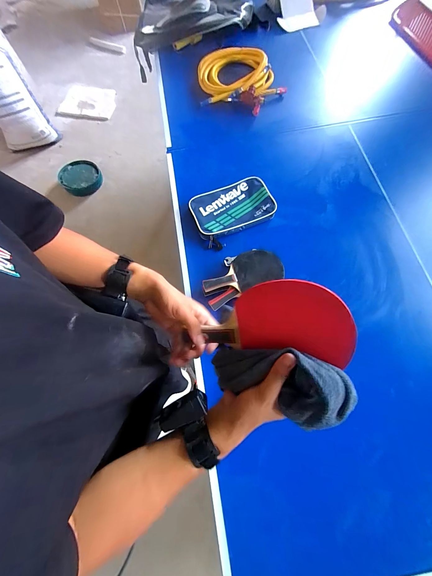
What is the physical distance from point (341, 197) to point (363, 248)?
8.38 inches

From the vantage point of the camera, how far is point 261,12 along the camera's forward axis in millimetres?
1366

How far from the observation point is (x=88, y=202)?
190.6cm

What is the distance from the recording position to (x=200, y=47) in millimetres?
1236

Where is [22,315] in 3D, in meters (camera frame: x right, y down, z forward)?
(-0.160, 0.023, 0.195)

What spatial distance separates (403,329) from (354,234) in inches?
13.25

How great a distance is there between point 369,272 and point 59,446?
0.88 metres

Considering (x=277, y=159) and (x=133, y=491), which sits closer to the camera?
(x=133, y=491)

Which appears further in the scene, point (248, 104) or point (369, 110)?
point (369, 110)

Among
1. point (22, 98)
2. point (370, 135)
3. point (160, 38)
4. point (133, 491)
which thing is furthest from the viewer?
point (22, 98)

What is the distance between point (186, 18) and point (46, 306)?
1.62 m

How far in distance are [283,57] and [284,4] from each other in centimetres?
52.7

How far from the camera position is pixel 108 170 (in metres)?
1.98

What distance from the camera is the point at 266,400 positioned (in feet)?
1.01

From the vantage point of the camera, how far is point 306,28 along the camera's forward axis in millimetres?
1316

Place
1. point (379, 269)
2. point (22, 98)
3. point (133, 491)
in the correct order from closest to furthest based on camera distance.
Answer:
1. point (133, 491)
2. point (379, 269)
3. point (22, 98)

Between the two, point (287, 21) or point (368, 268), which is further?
point (287, 21)

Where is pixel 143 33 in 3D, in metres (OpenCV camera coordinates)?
(-0.395, -1.377, 1.276)

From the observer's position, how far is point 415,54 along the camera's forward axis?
3.961 ft

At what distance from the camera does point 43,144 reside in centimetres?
213.6

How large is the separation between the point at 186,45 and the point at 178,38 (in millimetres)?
45

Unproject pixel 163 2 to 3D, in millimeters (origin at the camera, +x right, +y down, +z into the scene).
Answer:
(-308, -1672, 1378)

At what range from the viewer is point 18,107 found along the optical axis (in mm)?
1950
